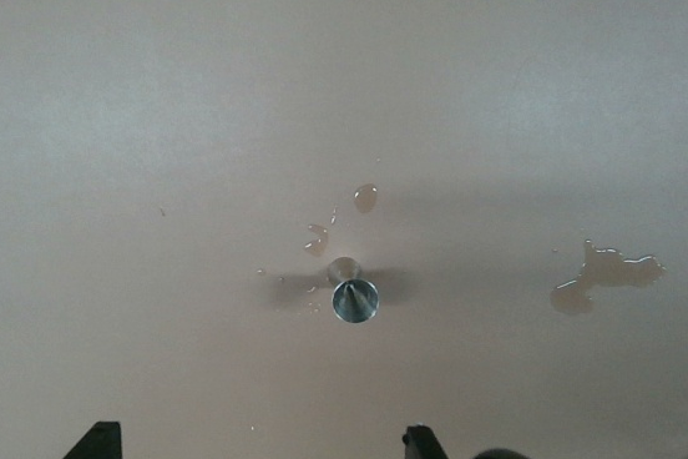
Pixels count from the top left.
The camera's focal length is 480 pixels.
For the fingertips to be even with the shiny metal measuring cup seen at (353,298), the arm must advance 343 mm.
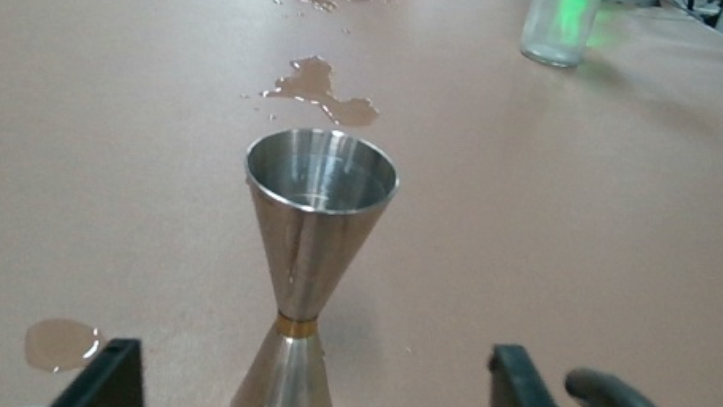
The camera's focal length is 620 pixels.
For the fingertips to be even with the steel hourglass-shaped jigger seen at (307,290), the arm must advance 37 mm.
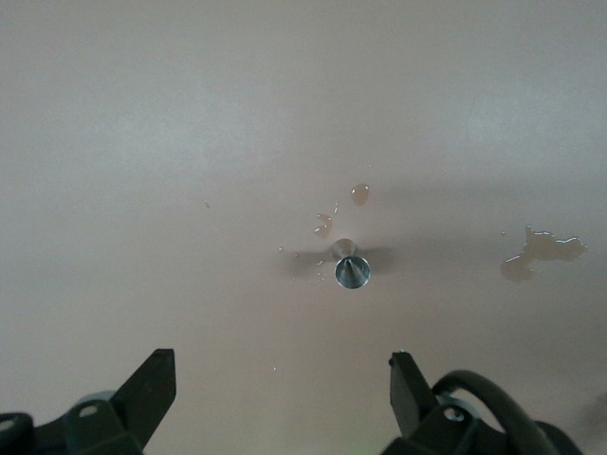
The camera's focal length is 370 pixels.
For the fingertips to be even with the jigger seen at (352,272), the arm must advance 344 mm.
